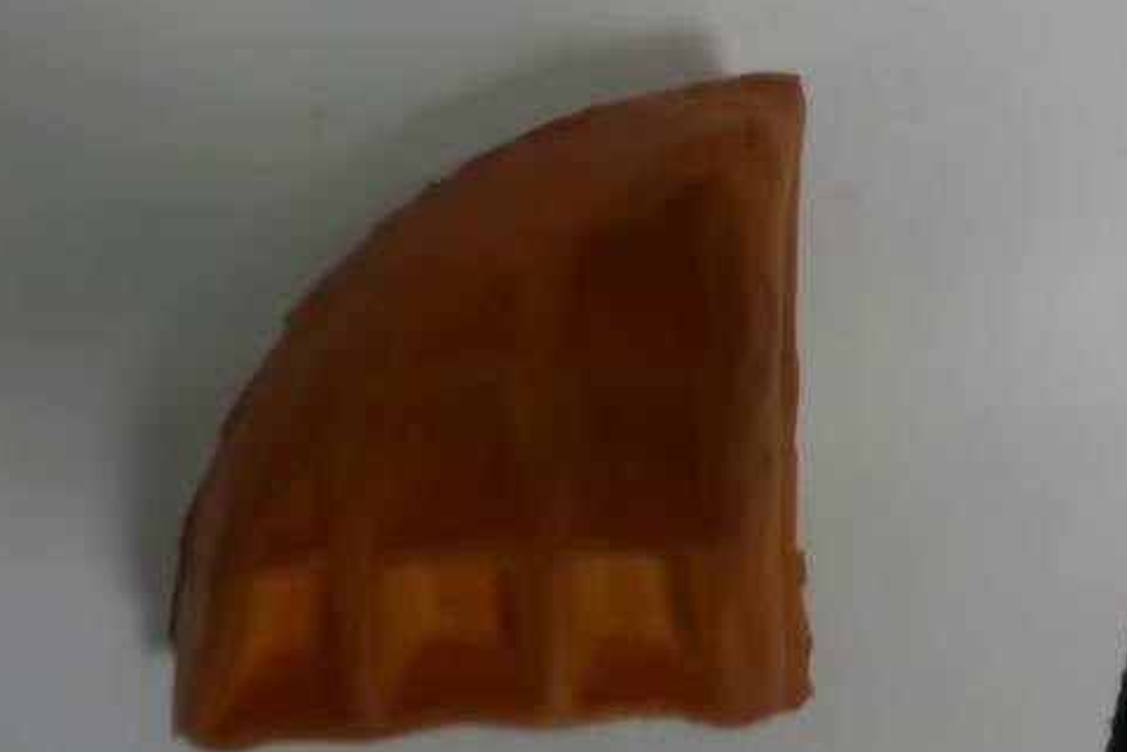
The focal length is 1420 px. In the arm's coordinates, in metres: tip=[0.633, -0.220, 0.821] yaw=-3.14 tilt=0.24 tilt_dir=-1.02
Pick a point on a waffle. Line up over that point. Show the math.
Waffle: pixel (516, 448)
Going straight down, the gripper lands at: (578, 512)
Error right in the picture ≈ -0.007 m
Error up in the picture ≈ 0.008 m
Picture right, in the arm's axes = (cos(yaw), sin(yaw)) = (cos(-3.14), sin(-3.14)) = (-1.000, -0.002)
Picture up, in the arm's axes = (-sin(yaw), cos(yaw)) = (0.002, -1.000)
Move = error right * picture right + error up * picture up = -0.007 * (-1.000, -0.002) + 0.008 * (0.002, -1.000) = (0.007, -0.008) m
Goal = tip + move = (0.633, -0.220) + (0.007, -0.008) = (0.640, -0.228) m
Distance to move = sqrt(0.007^2 + (-0.008)^2) = 0.011 m
Already lined up (within 0.02 m)? 0.011 < 0.02, so yes
